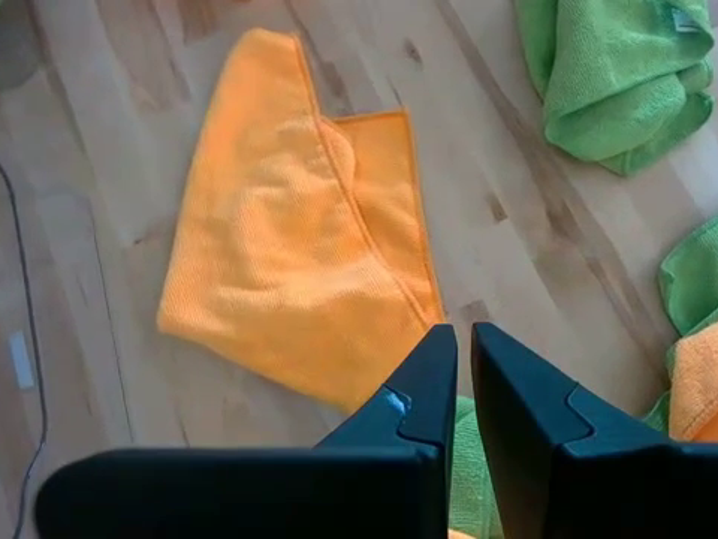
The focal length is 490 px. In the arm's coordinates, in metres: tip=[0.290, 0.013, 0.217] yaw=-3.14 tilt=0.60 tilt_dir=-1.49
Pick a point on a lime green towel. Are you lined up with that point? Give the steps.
Lime green towel: at (474, 515)
Where the gripper would land, going straight down: (458, 373)
Error right in the image ≈ 0.008 m
Error up in the image ≈ -0.079 m
Image right, in the arm's axes = (cos(yaw), sin(yaw)) = (cos(-3.14), sin(-3.14)) = (-1.000, -0.002)
Image up, in the arm's axes = (-sin(yaw), cos(yaw)) = (0.002, -1.000)
Move = error right * image right + error up * image up = 0.008 * (-1.000, -0.002) + (-0.079) * (0.002, -1.000) = (-0.008, 0.079) m
Goal = tip + move = (0.290, 0.013) + (-0.008, 0.079) = (0.282, 0.092) m
Distance to move = sqrt((-0.008)^2 + 0.079^2) = 0.079 m
Lined up (within 0.02 m)? 0.079 >= 0.02, so no
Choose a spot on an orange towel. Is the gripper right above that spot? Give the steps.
Orange towel: at (301, 292)
Where the gripper would land, going straight down: (458, 373)
Error right in the image ≈ -0.101 m
Error up in the image ≈ 0.049 m
Image right, in the arm's axes = (cos(yaw), sin(yaw)) = (cos(-3.14), sin(-3.14)) = (-1.000, -0.002)
Image up, in the arm's axes = (-sin(yaw), cos(yaw)) = (0.002, -1.000)
Move = error right * image right + error up * image up = -0.101 * (-1.000, -0.002) + 0.049 * (0.002, -1.000) = (0.101, -0.049) m
Goal = tip + move = (0.290, 0.013) + (0.101, -0.049) = (0.391, -0.036) m
Distance to move = sqrt(0.101^2 + (-0.049)^2) = 0.112 m
Lined up (within 0.02 m)? 0.112 >= 0.02, so no
